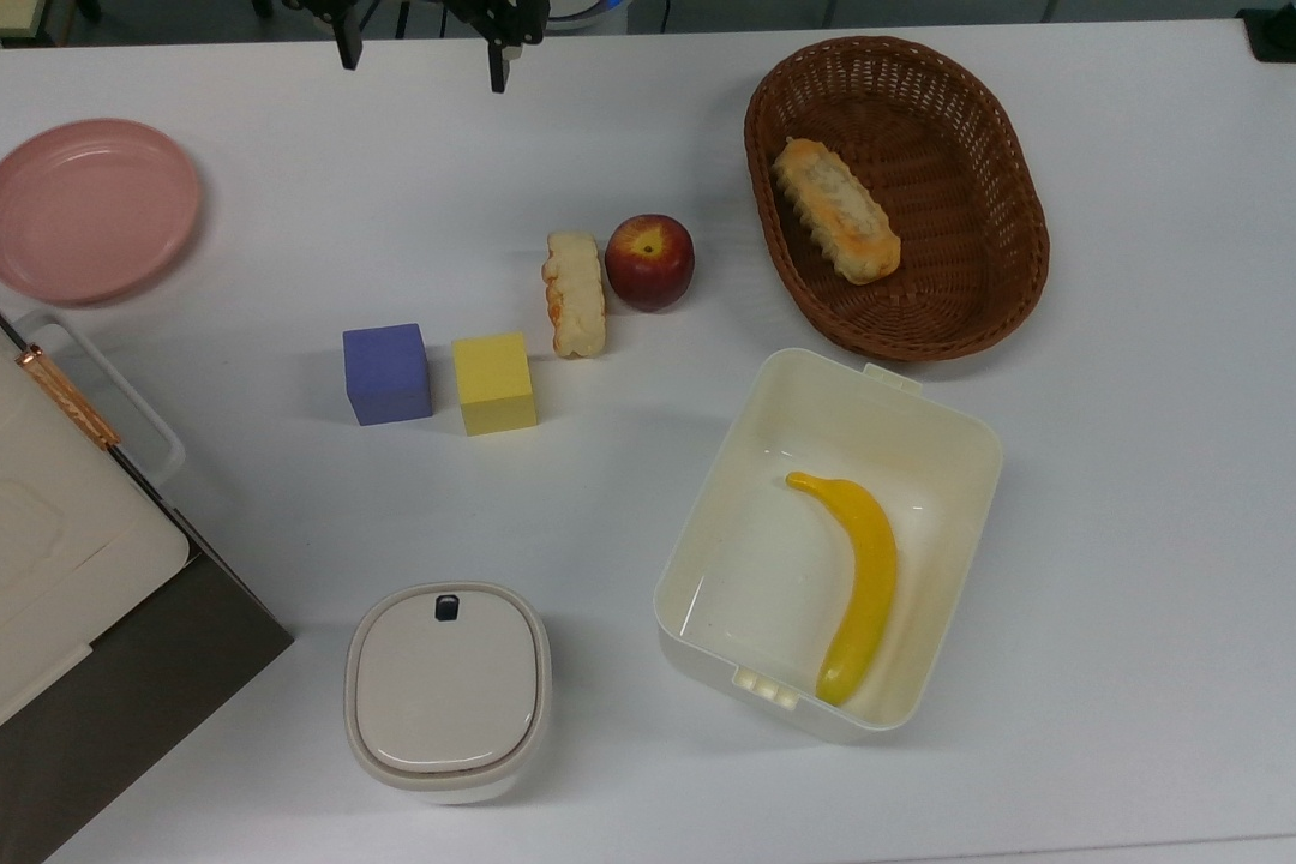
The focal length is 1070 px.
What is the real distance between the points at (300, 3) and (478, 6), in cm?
10.6
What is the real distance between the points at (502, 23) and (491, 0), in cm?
1.5
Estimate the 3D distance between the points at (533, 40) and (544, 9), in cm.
2.1
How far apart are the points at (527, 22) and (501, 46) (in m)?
0.026
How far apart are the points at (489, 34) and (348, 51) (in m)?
0.095
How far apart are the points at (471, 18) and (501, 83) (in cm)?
5.5
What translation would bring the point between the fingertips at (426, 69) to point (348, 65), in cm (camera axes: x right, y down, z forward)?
-4.6, 0.0, -0.7
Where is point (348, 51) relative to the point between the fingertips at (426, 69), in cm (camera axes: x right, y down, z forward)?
-4.4, -0.5, -1.6
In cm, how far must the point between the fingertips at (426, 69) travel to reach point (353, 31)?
4.7
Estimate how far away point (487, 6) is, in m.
0.621
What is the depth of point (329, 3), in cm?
61.2
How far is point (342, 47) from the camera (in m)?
0.643
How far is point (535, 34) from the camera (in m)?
0.609
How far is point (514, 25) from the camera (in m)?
0.612
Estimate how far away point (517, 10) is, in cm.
59.4
